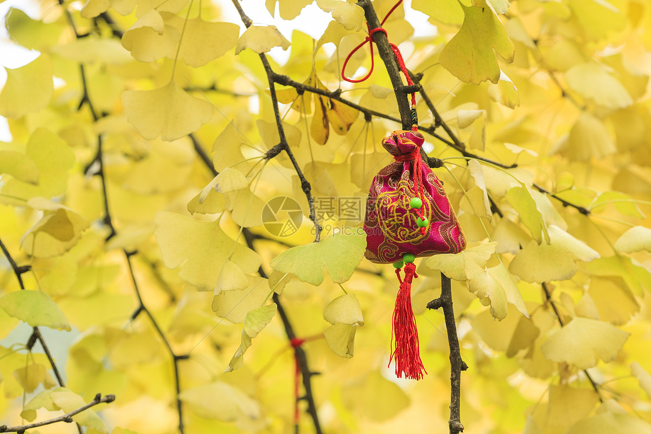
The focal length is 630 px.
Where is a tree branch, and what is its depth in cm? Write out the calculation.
Location: (562, 200)
Edges: (533, 185), (589, 214)
Span in the image = sqrt((589 - 533)^2 + (214 - 185)^2) = 63 px
Real span ≈ 5.4 cm
Depth = focal length * real span / span in the image = 630 * 5.4 / 63 = 54.0 cm
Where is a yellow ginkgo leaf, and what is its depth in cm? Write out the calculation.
Location: (199, 248)
Edges: (154, 231), (254, 272)
Span in the image = sqrt((254 - 154)^2 + (272 - 231)^2) = 108 px
Real span ≈ 7.8 cm
Depth = focal length * real span / span in the image = 630 * 7.8 / 108 = 45.5 cm
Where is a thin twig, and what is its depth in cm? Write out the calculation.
Location: (563, 325)
Edges: (542, 283), (602, 401)
Span in the image = sqrt((602 - 542)^2 + (401 - 283)^2) = 132 px
Real span ≈ 11.3 cm
Depth = focal length * real span / span in the image = 630 * 11.3 / 132 = 53.9 cm
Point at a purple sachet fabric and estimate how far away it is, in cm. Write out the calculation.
Location: (399, 212)
Edges: (397, 131), (416, 255)
Span in the image = sqrt((416 - 397)^2 + (255 - 131)^2) = 125 px
Real span ≈ 8.2 cm
Depth = focal length * real span / span in the image = 630 * 8.2 / 125 = 41.3 cm
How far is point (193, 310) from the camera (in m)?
0.685
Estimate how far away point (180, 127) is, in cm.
49.5
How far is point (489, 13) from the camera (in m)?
0.402
